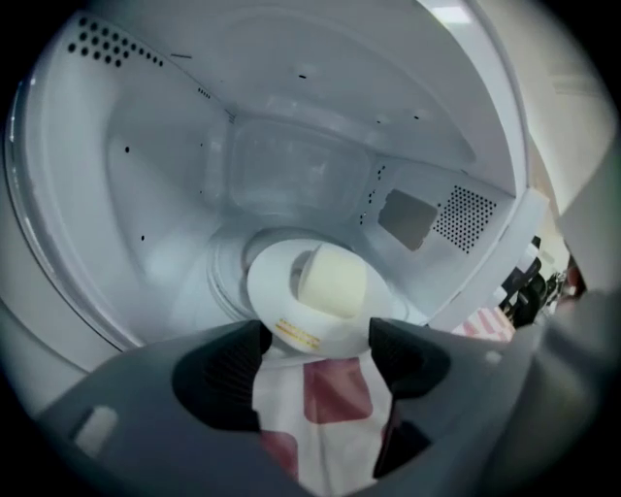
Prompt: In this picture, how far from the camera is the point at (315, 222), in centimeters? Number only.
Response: 31.6

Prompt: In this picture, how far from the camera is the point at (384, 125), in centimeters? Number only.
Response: 15.4

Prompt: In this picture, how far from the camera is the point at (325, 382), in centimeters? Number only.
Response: 11.3

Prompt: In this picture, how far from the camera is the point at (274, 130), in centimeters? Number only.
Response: 20.6

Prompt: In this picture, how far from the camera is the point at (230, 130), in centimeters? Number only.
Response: 17.9

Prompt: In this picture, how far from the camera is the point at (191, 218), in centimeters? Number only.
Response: 15.1

